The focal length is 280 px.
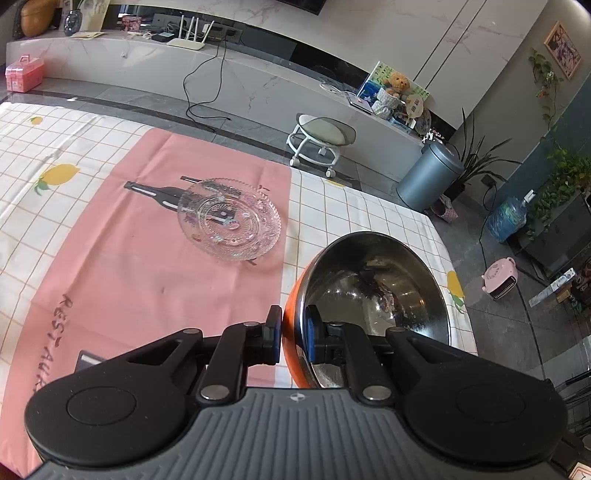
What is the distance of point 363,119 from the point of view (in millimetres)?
1353

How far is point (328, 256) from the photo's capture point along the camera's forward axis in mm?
164

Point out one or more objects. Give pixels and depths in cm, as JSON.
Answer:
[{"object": "orange outer wall", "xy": [290, 333], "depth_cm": 12.8}, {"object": "pink mat", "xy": [111, 266], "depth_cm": 26.8}]

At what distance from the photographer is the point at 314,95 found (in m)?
1.27

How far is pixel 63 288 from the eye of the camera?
224 mm

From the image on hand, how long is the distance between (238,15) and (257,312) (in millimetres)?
1598

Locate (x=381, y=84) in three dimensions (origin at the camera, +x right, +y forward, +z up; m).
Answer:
(0.498, 1.356, 0.953)

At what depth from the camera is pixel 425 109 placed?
4.814 ft

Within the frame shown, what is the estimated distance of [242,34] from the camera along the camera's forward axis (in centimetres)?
120.8

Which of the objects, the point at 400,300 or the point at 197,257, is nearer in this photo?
the point at 400,300

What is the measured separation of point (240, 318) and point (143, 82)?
1.54 metres

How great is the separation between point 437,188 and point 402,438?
5.239ft

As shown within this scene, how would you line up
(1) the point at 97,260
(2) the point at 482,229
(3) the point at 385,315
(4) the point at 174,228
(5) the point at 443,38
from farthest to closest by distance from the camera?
(2) the point at 482,229 > (5) the point at 443,38 > (4) the point at 174,228 > (1) the point at 97,260 > (3) the point at 385,315

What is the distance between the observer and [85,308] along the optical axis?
0.23m

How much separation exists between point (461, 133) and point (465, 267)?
3.088 feet

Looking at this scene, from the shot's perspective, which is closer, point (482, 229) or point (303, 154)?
point (303, 154)

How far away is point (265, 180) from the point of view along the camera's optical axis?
47.0cm

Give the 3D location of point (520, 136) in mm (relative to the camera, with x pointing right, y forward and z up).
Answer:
(1737, 1472, 858)
